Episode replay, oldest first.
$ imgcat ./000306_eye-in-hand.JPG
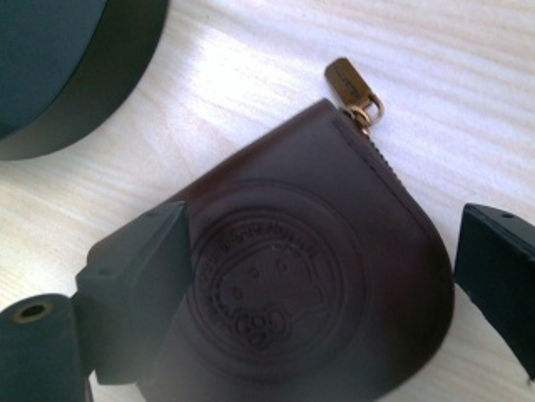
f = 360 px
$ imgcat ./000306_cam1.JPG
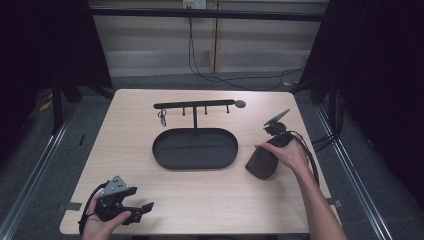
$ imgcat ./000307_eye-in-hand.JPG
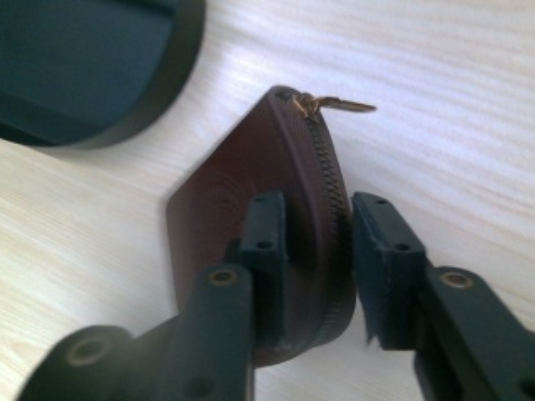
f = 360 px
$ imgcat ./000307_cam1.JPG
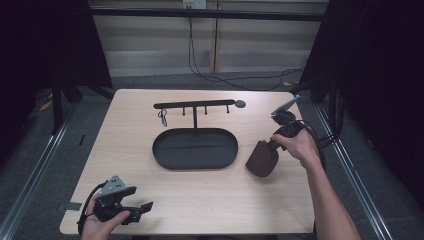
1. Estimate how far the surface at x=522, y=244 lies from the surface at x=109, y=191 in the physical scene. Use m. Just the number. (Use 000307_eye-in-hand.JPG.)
0.221
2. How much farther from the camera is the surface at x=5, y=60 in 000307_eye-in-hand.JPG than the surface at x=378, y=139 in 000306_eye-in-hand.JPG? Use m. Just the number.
0.092
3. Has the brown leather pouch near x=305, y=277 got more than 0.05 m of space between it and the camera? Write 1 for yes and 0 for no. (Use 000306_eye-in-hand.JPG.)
1
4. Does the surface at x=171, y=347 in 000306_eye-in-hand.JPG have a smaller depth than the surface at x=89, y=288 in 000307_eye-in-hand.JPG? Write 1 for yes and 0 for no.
1
